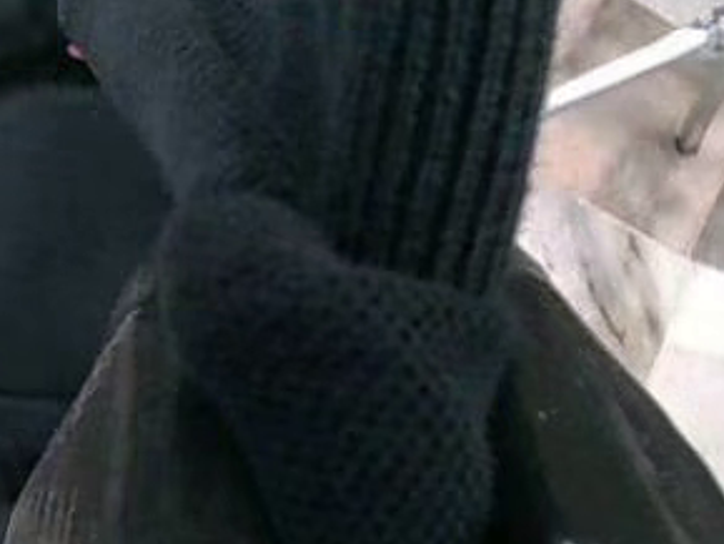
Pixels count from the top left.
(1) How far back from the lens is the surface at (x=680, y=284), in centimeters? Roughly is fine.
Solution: about 120 cm
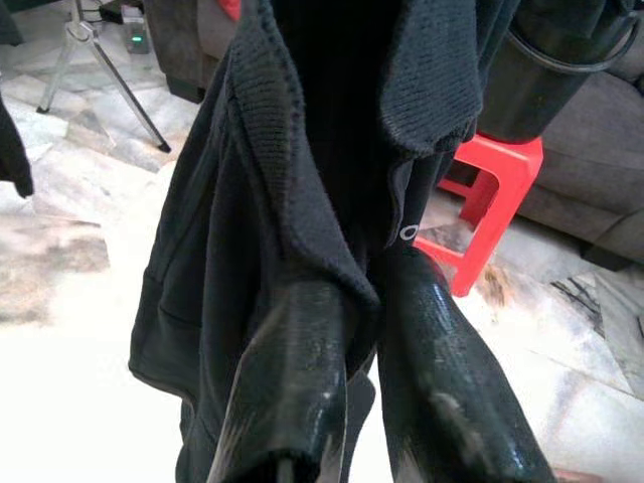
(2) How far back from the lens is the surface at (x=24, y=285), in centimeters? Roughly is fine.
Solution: about 85 cm
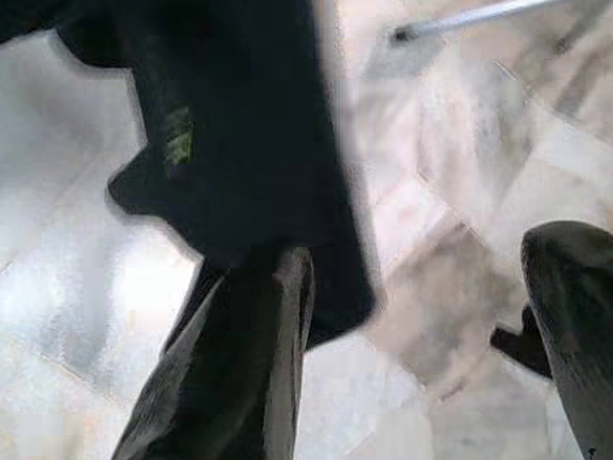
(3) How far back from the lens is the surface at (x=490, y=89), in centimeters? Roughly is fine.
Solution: about 102 cm
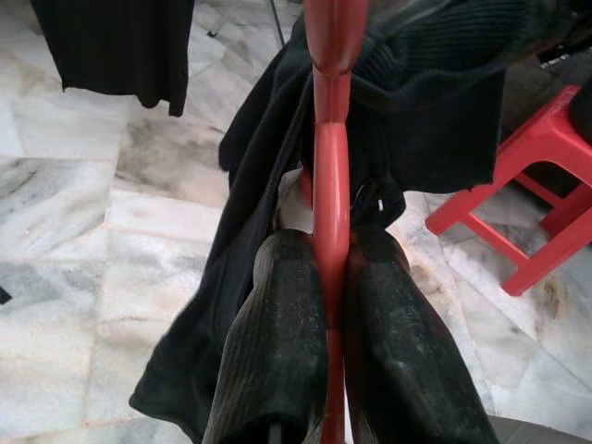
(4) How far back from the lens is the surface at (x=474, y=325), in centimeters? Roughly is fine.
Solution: about 97 cm
